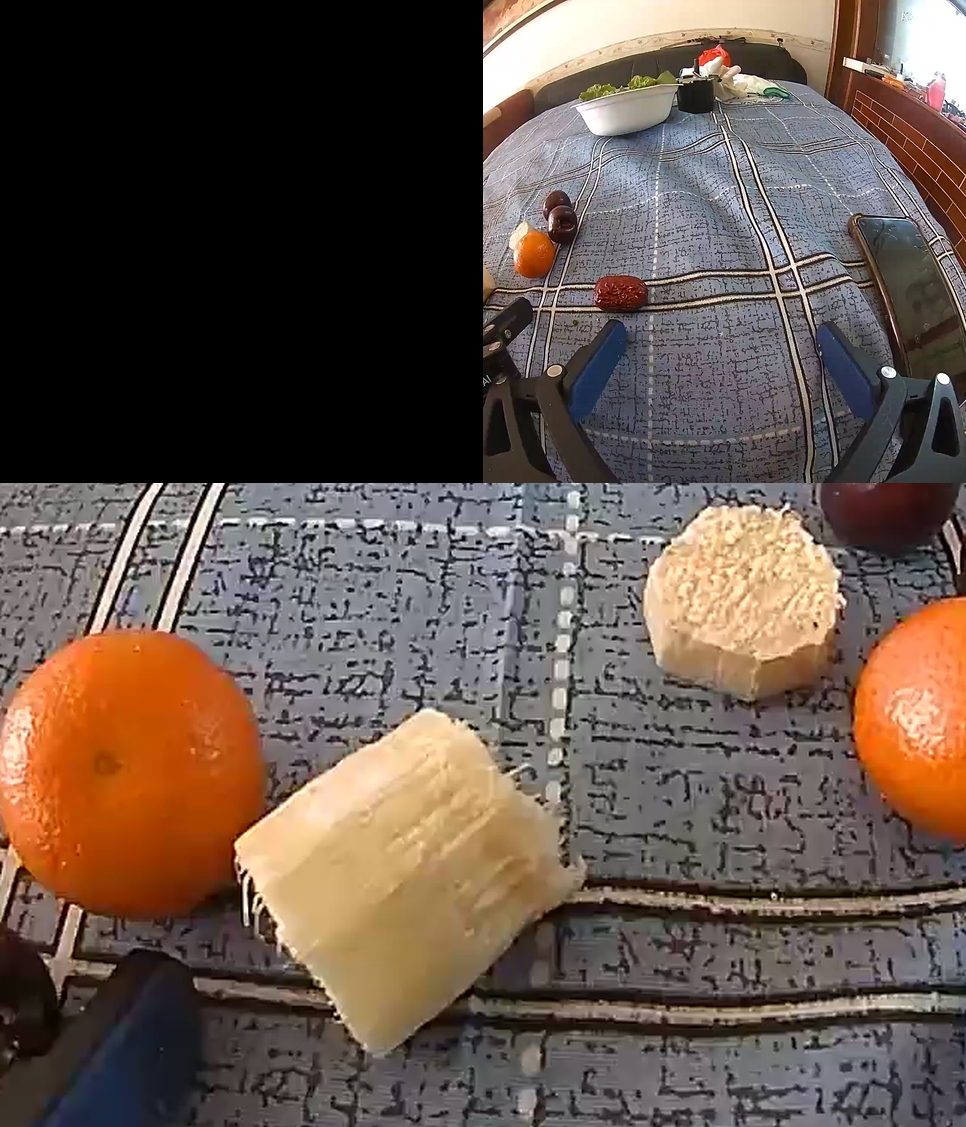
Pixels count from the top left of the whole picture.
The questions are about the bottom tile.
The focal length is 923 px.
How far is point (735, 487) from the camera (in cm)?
16.8
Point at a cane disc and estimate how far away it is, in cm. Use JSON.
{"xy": [745, 601], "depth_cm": 13.2}
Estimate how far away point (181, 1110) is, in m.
0.100
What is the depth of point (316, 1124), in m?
0.100
